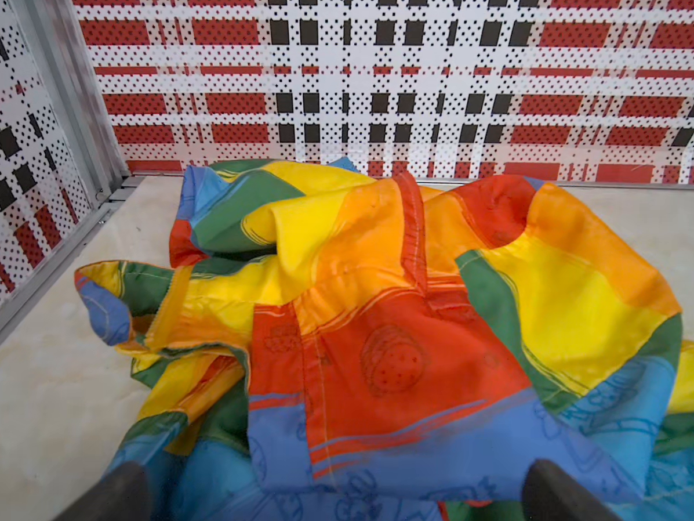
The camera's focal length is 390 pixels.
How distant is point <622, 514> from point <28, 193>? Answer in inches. About 20.4 inches
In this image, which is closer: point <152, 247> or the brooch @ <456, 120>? No brooch in this image
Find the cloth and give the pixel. <403, 310>
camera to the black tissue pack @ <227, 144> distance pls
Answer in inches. No black tissue pack visible
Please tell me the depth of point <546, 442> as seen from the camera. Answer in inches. About 5.2 inches
